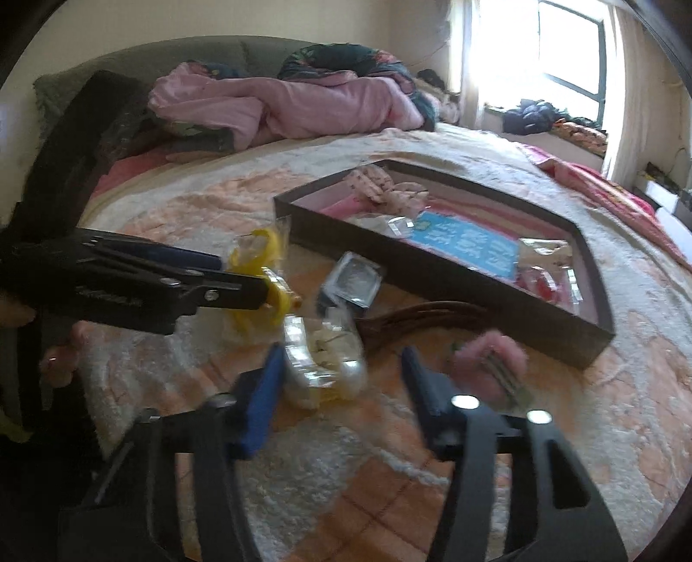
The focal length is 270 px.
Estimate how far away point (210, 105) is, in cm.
57.2
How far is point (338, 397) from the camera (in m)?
0.114
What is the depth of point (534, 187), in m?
0.450
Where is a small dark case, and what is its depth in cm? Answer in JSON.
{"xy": [353, 281], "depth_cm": 16.1}
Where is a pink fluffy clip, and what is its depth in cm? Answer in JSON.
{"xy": [495, 355], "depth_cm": 10.8}
